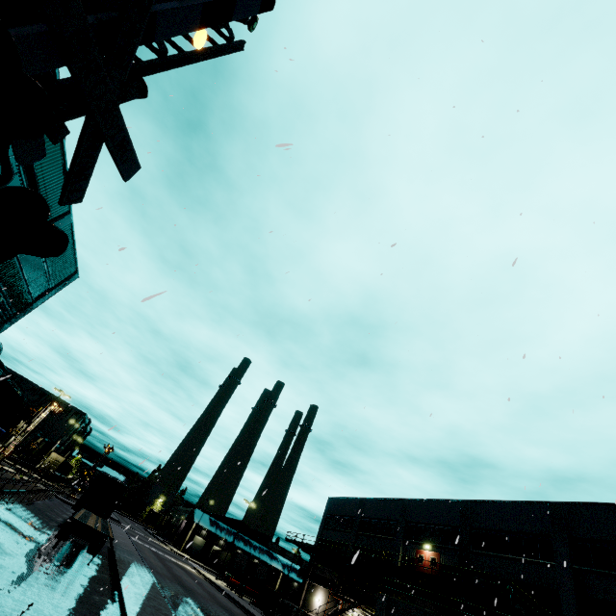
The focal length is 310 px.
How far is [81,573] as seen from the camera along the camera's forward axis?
1423 cm

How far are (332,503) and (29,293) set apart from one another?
151ft

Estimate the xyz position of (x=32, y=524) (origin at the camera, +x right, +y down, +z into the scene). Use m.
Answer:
(-16.31, 12.78, 18.22)

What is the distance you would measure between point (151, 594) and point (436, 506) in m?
28.5

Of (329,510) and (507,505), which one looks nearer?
(507,505)

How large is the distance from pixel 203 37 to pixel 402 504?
43.3 meters

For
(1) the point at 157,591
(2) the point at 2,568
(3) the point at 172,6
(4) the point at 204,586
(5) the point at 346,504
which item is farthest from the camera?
(5) the point at 346,504

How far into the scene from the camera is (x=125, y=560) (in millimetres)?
19750

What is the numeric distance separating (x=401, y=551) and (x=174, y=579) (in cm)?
2233

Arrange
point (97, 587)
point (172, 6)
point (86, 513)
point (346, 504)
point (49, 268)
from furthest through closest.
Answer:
1. point (346, 504)
2. point (49, 268)
3. point (86, 513)
4. point (97, 587)
5. point (172, 6)

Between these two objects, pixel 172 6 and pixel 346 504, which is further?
pixel 346 504

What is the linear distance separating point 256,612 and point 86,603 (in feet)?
90.8

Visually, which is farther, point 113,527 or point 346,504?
point 346,504

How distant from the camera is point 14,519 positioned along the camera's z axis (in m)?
16.2

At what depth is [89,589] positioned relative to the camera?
1257 centimetres

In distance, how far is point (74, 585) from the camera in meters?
12.1

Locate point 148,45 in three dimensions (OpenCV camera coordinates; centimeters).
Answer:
(-233, -384, 451)

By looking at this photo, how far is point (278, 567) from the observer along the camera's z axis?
7181 centimetres

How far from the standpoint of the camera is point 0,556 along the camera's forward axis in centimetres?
1088

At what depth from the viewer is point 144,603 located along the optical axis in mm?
12570

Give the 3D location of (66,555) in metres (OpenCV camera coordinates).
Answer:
(-12.40, 12.75, 15.84)

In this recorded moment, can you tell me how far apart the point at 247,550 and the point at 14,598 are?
7794 cm

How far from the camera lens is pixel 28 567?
11.4 metres
